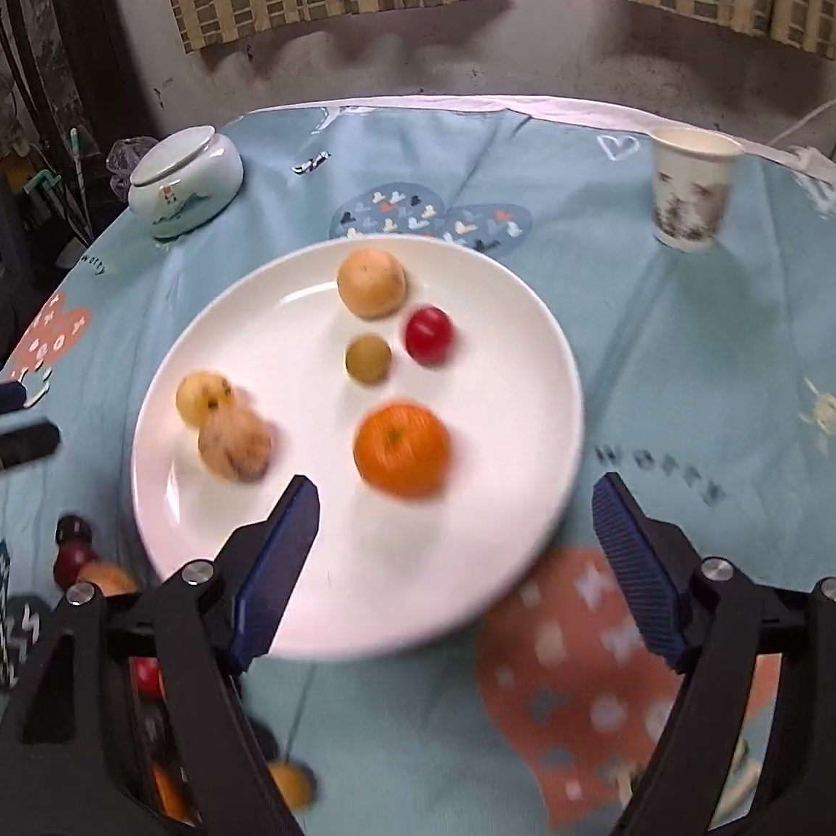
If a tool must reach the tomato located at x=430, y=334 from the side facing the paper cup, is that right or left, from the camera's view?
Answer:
right
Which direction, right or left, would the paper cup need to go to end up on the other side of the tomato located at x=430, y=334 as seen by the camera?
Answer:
left
